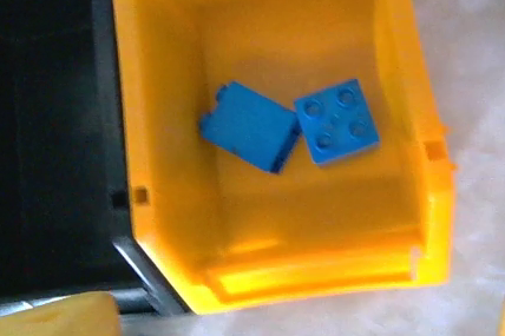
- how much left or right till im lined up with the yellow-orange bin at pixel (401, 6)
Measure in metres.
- Maybe 0.037 m right.
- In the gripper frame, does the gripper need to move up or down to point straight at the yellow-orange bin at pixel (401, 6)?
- Shift up.
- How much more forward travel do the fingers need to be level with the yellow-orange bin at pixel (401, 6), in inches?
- I'd say 4.5 in.
